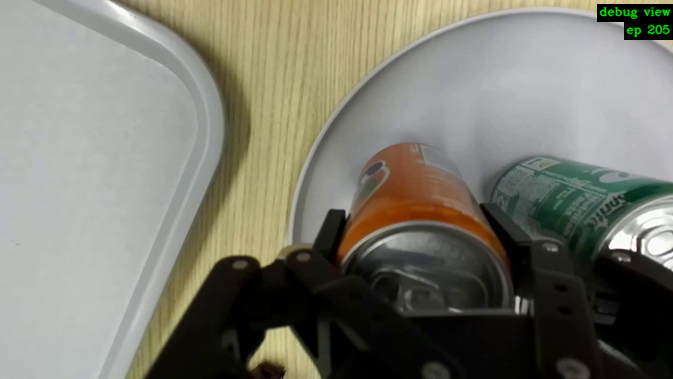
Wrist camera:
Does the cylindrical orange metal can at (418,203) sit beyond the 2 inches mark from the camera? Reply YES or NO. YES.
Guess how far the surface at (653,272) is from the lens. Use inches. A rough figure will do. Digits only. 4
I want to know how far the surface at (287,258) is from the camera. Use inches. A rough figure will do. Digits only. 5
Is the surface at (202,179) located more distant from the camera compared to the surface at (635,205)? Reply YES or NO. YES.
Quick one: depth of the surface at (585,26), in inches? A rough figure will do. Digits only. 8
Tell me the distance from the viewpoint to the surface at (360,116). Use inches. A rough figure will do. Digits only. 8
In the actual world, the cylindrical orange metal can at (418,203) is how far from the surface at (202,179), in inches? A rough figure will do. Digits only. 5
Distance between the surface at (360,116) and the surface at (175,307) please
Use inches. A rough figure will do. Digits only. 7
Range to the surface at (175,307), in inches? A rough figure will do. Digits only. 10
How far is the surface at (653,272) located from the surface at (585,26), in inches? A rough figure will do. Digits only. 6
